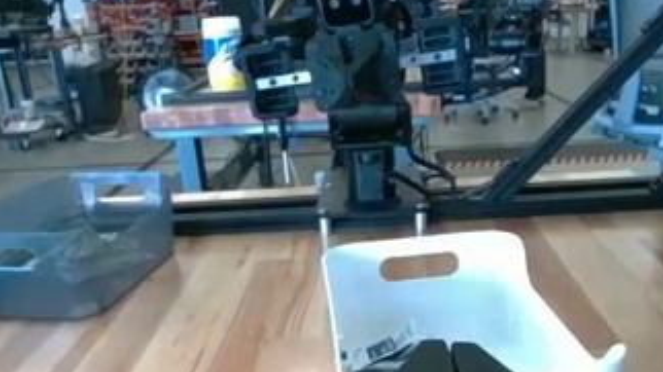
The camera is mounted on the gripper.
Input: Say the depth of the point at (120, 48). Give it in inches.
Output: Approx. 182.4 inches.
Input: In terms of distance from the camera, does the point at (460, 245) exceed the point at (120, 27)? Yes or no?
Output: No.
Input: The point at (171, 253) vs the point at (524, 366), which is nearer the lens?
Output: The point at (524, 366).
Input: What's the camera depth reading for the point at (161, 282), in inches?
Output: Approx. 25.5 inches.
